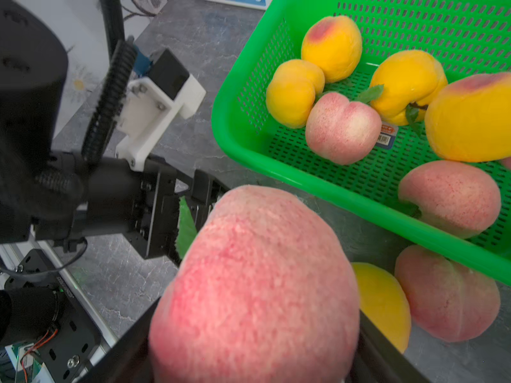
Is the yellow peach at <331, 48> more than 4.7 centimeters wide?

yes

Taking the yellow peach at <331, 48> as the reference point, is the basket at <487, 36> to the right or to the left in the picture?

right

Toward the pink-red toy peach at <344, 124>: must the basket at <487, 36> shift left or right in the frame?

left

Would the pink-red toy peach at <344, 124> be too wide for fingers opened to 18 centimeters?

no

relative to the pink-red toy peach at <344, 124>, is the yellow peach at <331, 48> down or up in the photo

up

